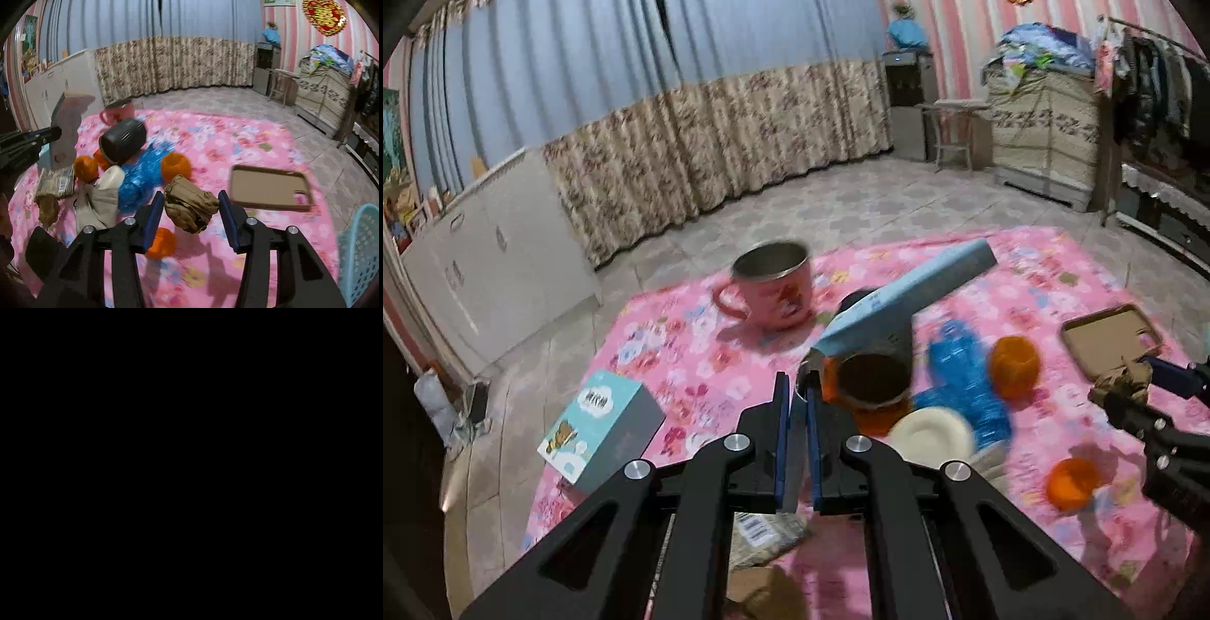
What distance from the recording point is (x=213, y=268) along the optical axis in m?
0.116

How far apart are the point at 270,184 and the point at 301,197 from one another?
0.201ft

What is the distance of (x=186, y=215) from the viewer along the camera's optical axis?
10.6 cm

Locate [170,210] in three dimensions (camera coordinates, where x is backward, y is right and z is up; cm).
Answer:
(-10.8, -1.5, -4.3)

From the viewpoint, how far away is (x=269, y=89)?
2.165 metres

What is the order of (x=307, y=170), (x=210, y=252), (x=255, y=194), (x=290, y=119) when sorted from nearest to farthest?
(x=210, y=252), (x=255, y=194), (x=307, y=170), (x=290, y=119)

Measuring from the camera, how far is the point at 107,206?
0.152 metres

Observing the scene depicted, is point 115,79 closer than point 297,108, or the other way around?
point 297,108

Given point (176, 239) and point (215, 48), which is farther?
point (215, 48)

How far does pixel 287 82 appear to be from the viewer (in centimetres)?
181.6

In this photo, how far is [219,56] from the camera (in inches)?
82.06

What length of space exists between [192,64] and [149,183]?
2.426 meters

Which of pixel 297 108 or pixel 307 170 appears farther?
pixel 297 108

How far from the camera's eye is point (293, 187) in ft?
0.639

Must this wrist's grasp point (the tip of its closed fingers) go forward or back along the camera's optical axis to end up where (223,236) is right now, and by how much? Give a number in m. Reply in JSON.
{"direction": "forward", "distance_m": 0.023}

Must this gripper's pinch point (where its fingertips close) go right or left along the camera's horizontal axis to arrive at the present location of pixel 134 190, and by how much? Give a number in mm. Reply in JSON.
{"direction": "left", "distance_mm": 72}

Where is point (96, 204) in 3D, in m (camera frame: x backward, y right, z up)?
(-0.154, -0.121, -0.063)

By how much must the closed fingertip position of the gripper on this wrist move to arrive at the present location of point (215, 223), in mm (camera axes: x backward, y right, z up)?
(-37, 30, -49)

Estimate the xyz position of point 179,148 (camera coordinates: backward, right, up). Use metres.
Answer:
(-0.286, -0.020, 0.014)

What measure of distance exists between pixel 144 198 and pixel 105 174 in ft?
0.246

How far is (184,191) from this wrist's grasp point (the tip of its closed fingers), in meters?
0.019

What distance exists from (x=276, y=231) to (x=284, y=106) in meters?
2.469

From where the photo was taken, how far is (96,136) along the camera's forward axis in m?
0.337

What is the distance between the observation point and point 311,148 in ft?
3.461

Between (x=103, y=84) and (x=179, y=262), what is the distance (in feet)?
7.492

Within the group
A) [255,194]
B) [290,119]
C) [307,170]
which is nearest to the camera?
[255,194]

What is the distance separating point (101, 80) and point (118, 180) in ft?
7.097
